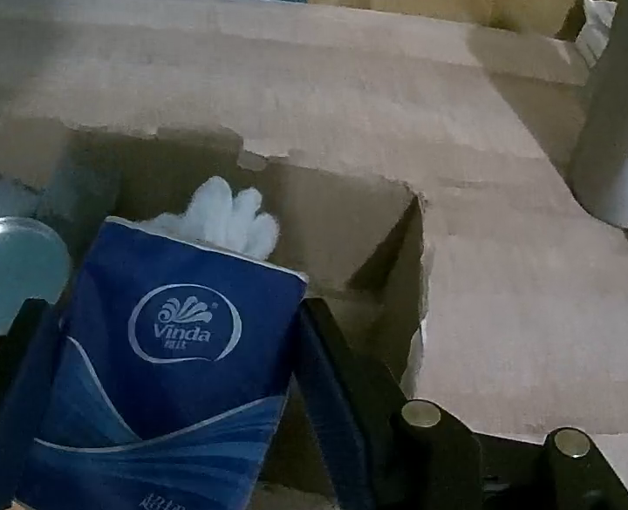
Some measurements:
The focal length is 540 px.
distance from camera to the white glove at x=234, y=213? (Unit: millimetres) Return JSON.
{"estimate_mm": 197}
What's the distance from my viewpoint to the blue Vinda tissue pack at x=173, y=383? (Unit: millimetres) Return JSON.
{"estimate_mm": 111}
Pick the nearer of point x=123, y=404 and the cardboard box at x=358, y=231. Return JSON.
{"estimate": "point x=123, y=404"}
